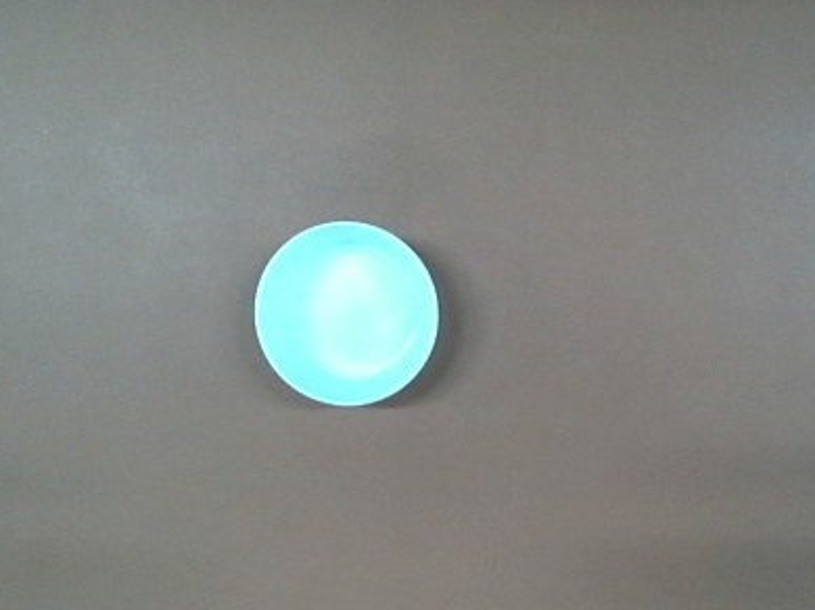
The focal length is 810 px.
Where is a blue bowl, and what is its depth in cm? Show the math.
Position in the image: (347, 316)
Opposite edges: (253, 314), (439, 314)
Size in the image = 439 - 253 = 186 px
Real size ≈ 12.3 cm
Depth = focal length * real size / size in the image = 810 * 12.3 / 186 = 53.6 cm
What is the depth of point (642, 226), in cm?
55.6
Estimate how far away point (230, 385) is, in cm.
57.7
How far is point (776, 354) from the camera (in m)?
0.565
